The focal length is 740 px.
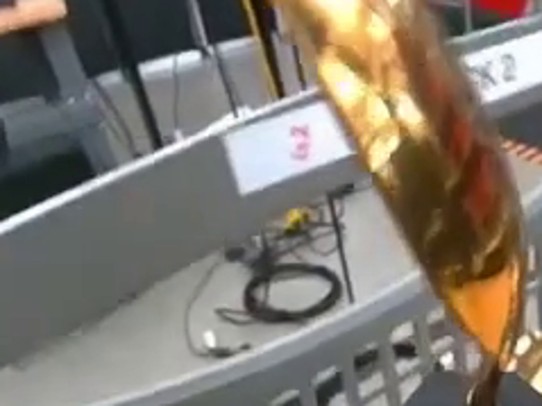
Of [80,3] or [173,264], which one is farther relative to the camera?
[80,3]

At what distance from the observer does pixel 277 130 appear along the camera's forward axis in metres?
0.149

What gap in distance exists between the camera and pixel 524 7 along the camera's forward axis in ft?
10.804

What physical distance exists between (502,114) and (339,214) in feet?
7.704

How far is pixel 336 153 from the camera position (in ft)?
0.513

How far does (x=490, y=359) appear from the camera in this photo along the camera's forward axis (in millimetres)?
84

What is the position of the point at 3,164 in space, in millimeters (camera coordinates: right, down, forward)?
(-694, -94, 2143)

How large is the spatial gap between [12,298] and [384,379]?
88 millimetres

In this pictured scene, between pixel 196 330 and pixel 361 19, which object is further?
pixel 196 330

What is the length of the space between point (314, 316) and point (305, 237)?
47.6 cm

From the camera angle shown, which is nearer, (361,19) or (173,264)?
(361,19)

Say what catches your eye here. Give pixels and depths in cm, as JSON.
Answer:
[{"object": "spoon", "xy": [373, 69], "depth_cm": 7.8}, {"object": "caddy wall", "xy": [103, 255], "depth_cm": 13.6}]

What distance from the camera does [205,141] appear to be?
0.141 metres

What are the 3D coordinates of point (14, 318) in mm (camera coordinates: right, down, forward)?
(-42, 20, 133)

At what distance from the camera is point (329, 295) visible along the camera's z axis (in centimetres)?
207.5

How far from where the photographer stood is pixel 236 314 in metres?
2.107

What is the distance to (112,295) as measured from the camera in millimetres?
139

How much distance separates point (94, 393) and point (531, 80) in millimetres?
1886
